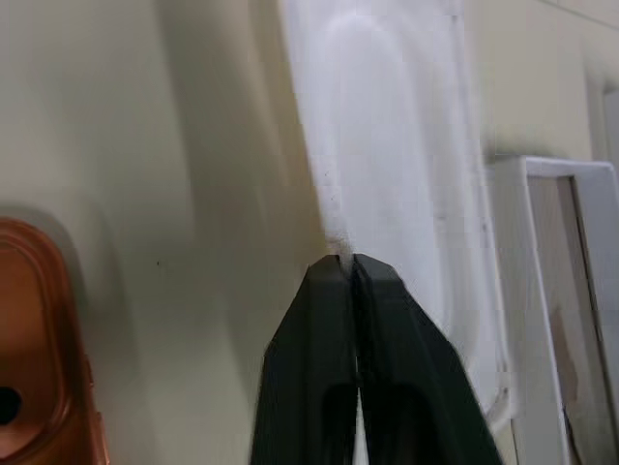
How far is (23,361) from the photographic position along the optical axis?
83 millimetres

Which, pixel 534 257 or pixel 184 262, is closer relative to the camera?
pixel 184 262

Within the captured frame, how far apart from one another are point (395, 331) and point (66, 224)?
8.7 cm

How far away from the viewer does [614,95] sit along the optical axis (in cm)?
30.2

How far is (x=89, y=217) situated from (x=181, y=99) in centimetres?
4.6

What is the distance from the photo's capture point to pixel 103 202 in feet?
0.341

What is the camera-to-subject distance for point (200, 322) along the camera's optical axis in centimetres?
11.4

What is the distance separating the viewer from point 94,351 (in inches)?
3.76

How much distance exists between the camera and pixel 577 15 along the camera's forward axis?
11.83 inches

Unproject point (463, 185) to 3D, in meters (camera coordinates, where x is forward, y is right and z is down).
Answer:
(0.171, 0.069, -0.022)

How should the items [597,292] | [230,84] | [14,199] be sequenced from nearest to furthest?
1. [14,199]
2. [230,84]
3. [597,292]

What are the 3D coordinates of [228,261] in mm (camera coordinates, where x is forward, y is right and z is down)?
(121, -26, 9)

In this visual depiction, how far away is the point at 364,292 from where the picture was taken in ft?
0.253

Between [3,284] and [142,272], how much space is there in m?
0.032

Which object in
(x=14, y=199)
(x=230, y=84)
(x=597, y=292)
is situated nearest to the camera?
(x=14, y=199)

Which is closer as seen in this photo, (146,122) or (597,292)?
(146,122)

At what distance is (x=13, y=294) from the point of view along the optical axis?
8.3 cm

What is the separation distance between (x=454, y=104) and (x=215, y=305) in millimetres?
134

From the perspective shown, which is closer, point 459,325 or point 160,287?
point 160,287

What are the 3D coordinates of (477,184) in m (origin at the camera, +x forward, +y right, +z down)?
(0.177, 0.078, -0.023)

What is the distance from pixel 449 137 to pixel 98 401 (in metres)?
0.159

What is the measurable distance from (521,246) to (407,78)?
9.2cm

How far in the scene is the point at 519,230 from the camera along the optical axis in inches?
6.83
